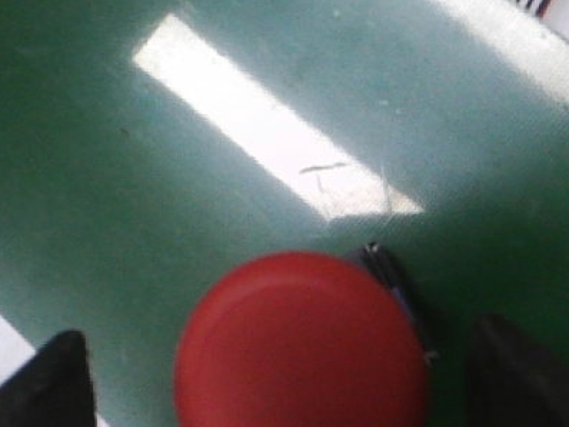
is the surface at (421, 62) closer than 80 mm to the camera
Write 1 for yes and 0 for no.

0

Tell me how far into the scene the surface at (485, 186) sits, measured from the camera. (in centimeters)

About 16.3 cm

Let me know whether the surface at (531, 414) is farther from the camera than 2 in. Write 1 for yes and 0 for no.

1

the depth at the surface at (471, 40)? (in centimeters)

About 16.5 cm

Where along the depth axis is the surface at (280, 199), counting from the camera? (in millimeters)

About 172 mm

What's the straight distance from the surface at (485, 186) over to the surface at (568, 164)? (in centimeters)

About 1.9 cm

